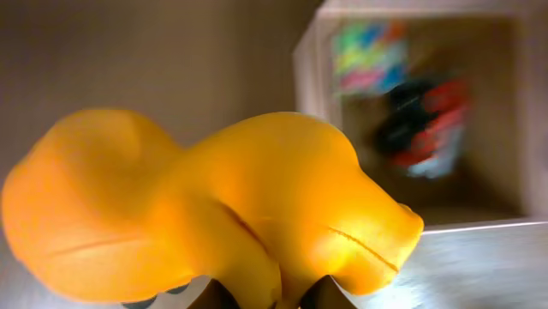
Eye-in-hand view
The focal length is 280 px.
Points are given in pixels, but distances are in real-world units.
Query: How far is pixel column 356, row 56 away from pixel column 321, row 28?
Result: Approximately 0.046 m
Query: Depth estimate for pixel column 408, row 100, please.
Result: Approximately 0.288 m
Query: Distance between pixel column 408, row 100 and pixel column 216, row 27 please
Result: Approximately 0.216 m
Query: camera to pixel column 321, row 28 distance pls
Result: Approximately 0.227 m
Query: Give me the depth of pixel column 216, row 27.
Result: Approximately 0.294 m
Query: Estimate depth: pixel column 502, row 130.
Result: Approximately 0.268 m
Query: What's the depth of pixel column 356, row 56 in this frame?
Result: Approximately 0.252 m
